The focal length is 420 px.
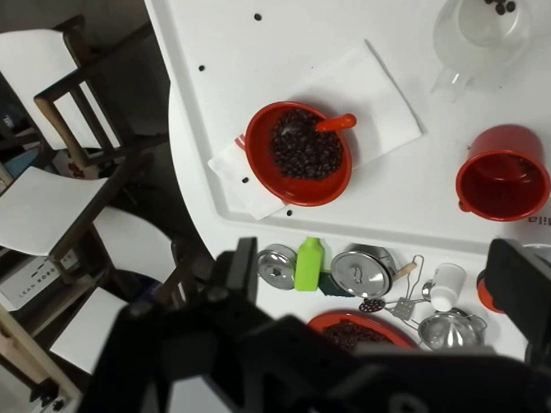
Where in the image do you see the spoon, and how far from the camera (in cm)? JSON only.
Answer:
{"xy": [338, 123], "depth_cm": 50.8}

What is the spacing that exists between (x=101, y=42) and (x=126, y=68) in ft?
0.423

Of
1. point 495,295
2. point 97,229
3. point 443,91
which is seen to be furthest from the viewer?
point 97,229

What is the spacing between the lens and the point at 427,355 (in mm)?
96

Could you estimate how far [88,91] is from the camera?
1.214 m

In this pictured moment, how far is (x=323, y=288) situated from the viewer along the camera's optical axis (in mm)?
774

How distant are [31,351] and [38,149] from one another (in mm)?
802

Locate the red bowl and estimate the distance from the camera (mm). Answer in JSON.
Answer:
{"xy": [262, 140], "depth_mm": 619}

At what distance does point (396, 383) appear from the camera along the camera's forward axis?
0.248ft

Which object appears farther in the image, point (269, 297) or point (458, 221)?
point (269, 297)

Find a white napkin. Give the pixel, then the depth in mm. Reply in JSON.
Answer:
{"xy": [382, 115], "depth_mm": 549}

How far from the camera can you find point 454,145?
533mm

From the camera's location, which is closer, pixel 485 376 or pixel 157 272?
pixel 485 376

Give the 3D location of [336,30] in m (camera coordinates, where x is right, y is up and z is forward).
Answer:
(0.076, 0.219, 0.523)

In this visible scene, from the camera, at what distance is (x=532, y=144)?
0.450 meters

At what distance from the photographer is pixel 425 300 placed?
26.75 inches

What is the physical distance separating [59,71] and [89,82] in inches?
4.63

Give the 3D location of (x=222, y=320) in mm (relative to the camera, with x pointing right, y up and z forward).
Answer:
(-13, -29, 106)

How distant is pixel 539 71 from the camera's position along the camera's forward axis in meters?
0.447

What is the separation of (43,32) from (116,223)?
0.631m
